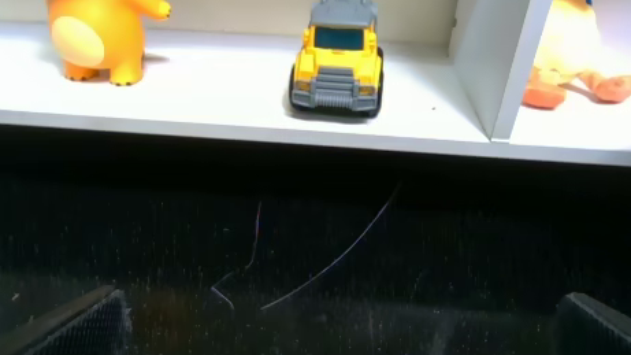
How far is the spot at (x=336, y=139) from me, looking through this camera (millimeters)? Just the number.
301

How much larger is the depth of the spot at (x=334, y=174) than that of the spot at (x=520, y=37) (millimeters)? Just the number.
161

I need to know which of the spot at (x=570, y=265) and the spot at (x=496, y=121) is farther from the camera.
spot at (x=570, y=265)

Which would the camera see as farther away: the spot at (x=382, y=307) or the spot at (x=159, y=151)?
spot at (x=159, y=151)

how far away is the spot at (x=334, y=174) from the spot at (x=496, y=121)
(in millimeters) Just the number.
168

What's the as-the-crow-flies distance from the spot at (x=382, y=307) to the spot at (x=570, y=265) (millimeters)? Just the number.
155

